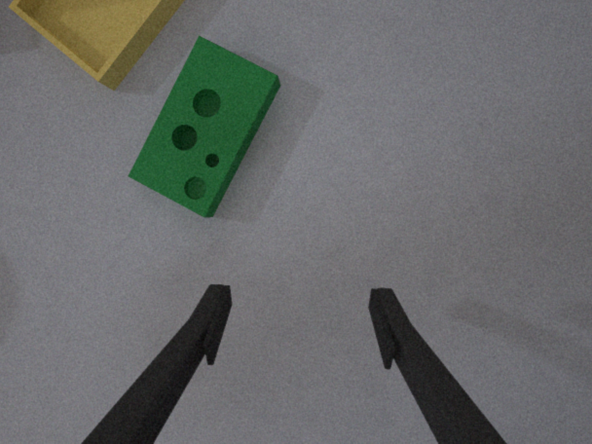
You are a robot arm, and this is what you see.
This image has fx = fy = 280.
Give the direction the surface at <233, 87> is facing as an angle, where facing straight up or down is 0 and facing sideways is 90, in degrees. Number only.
0

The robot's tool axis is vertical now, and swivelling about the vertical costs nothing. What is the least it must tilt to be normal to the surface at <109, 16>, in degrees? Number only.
0

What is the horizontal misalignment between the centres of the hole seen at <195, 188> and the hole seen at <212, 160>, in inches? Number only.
0.8

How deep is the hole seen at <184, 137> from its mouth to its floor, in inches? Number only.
0.5

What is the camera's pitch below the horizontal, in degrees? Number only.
85

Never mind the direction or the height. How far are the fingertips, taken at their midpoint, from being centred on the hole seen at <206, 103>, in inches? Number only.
4.5

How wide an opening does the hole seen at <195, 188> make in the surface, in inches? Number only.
0.5

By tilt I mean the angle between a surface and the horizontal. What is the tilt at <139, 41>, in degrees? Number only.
90

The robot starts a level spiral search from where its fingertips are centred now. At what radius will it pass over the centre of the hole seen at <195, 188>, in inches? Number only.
3.2

